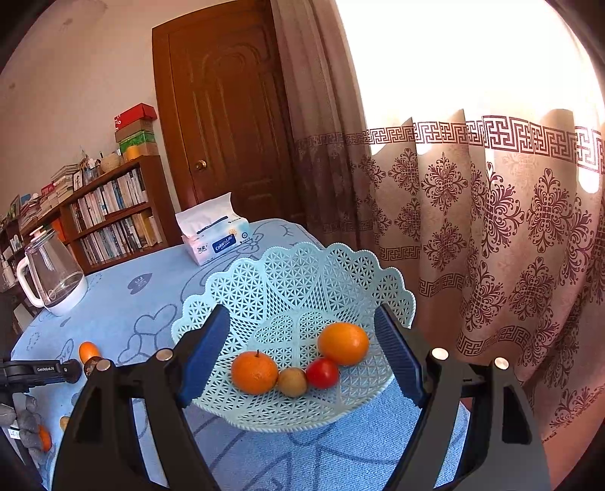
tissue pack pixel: (x=214, y=236)
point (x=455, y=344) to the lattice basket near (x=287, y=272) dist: 41.3 centimetres
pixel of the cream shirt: no cream shirt visible
